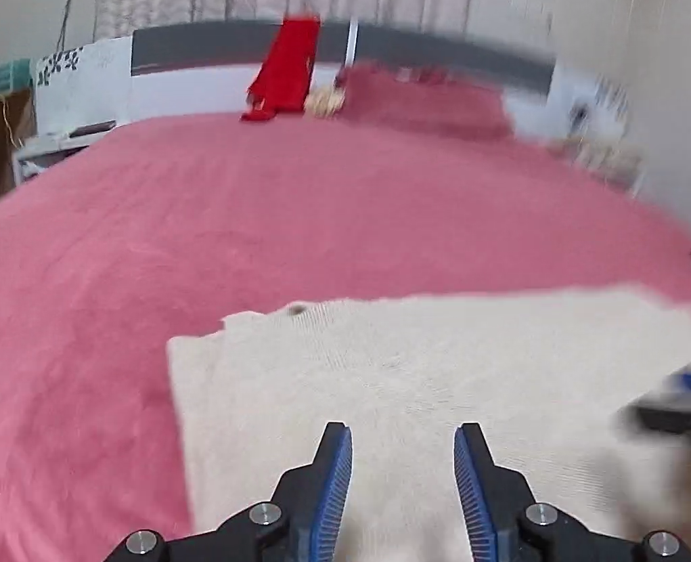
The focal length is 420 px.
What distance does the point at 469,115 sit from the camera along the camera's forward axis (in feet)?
4.742

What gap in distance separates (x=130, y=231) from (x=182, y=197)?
12.7 centimetres

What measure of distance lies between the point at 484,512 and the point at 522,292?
0.343 meters

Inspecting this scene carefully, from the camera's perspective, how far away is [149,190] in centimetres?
60.1

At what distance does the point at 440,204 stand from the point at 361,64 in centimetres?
124.8

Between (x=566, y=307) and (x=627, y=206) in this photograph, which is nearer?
(x=566, y=307)

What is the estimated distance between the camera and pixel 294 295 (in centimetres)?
35.2

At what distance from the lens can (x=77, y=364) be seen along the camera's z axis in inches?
10.20

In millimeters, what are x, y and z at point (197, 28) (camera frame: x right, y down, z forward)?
(-653, -1066, 1444)

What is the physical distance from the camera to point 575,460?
0.626 ft

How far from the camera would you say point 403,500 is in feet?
0.587

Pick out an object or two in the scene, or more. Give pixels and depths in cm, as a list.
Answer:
- bed [141, 258]: 40.2 cm

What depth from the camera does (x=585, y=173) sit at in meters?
1.007

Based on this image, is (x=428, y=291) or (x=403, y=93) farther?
(x=403, y=93)

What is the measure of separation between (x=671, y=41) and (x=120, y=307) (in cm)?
235.2

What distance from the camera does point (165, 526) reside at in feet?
0.542

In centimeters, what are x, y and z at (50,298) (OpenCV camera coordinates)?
(-29.2, 0.9, 33.2)
